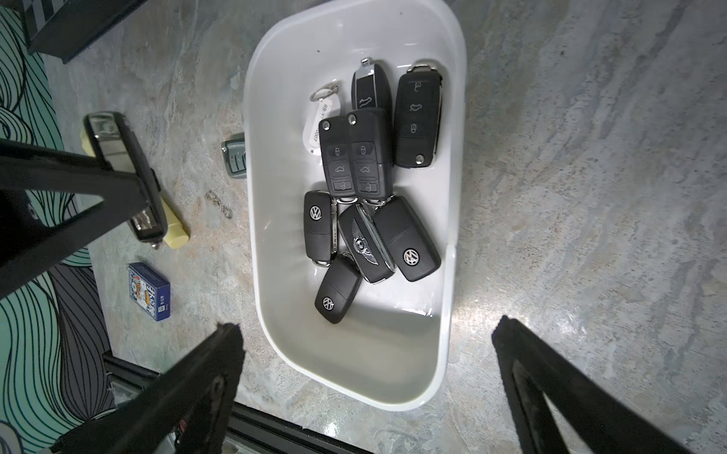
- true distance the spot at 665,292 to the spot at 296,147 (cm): 29
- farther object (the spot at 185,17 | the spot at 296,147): spot at 185,17
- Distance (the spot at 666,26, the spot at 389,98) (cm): 17
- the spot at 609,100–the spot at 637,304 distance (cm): 12
